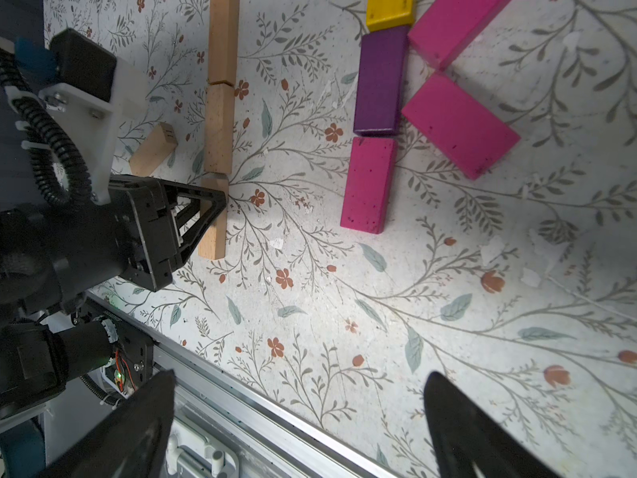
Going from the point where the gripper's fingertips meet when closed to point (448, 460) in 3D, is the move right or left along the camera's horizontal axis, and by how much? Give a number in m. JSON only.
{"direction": "right", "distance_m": 0.045}

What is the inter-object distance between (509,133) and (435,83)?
49mm

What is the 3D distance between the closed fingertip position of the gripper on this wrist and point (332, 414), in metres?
0.165

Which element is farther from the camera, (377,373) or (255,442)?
(255,442)

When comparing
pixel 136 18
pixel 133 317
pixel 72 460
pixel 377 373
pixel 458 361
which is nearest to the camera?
pixel 72 460

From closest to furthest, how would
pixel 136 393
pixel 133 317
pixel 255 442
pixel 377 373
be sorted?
1. pixel 136 393
2. pixel 377 373
3. pixel 255 442
4. pixel 133 317

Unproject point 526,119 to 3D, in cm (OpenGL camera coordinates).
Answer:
(11.8, 6.4, -16.0)

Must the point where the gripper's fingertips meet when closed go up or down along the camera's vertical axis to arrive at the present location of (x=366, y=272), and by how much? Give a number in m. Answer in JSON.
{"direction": "up", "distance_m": 0.025}

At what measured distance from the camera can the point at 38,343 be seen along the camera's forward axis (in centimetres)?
29.6

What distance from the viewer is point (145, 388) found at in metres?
0.080

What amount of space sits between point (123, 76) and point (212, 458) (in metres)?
0.330

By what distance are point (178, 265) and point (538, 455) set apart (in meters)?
0.255

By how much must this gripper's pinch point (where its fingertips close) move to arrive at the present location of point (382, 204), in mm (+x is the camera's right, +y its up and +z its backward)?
(49, 71, -89)

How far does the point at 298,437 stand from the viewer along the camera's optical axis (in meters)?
0.254

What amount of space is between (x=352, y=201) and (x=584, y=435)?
181mm

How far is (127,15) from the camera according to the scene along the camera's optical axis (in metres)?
0.315

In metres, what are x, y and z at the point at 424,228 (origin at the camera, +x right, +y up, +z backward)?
(0.072, 0.007, -0.188)

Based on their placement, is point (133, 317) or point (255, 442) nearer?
point (255, 442)

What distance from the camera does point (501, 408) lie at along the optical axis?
0.178 metres

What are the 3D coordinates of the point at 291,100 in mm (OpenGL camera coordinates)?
(-24, 110, -224)

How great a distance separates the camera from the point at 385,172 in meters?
0.182

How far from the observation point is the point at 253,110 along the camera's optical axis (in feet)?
0.797

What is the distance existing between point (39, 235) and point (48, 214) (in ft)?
0.049

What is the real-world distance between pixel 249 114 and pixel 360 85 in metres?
0.112

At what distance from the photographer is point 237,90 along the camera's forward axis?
0.818 ft

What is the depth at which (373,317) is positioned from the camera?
0.688 ft
